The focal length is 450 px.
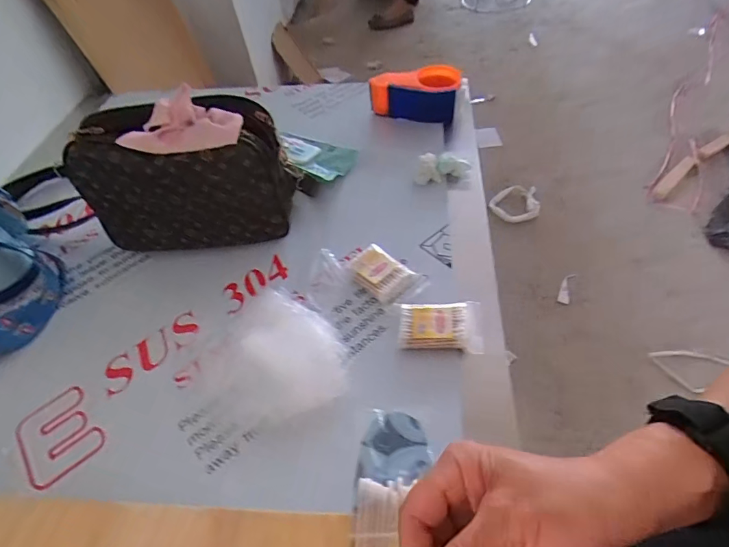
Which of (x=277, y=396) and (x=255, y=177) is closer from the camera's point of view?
(x=277, y=396)

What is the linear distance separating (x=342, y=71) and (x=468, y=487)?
2089 mm

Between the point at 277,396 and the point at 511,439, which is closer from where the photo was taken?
the point at 277,396

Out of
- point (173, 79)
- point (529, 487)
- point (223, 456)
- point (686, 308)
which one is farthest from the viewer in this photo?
point (173, 79)

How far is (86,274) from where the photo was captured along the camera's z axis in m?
0.619

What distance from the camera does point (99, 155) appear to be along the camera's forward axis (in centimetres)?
52.2

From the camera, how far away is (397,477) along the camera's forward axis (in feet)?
1.117

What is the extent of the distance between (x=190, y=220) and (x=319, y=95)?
0.426 metres

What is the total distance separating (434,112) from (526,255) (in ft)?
1.703

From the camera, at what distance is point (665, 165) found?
1325mm

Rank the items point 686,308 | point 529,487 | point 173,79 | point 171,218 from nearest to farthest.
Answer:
point 529,487 → point 171,218 → point 686,308 → point 173,79

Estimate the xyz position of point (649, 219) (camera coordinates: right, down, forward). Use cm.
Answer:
(76.2, -14.5, 117.0)

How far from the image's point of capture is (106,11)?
3.569ft

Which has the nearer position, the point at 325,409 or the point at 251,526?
the point at 251,526

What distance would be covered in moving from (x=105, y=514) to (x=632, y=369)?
0.959 meters

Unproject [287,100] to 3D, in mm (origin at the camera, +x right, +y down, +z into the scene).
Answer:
(-147, -331, 858)

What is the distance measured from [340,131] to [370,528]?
707mm

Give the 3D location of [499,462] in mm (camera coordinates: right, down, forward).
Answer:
(72, 102, 240)

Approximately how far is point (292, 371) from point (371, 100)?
54.1 cm

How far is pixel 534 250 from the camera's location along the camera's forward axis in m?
1.172

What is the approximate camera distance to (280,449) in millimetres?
438

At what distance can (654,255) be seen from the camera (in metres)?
1.122

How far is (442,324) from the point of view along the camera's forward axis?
0.483 meters
